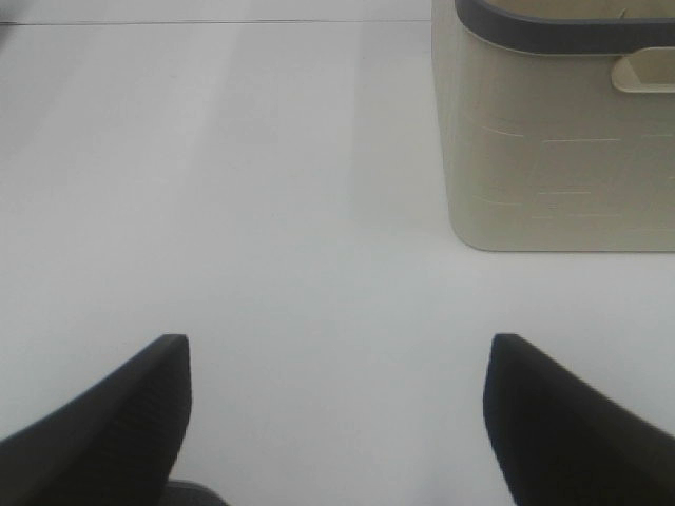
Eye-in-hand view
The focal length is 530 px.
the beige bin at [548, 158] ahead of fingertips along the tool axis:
0.245 m.
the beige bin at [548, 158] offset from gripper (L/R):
0.146 m right.
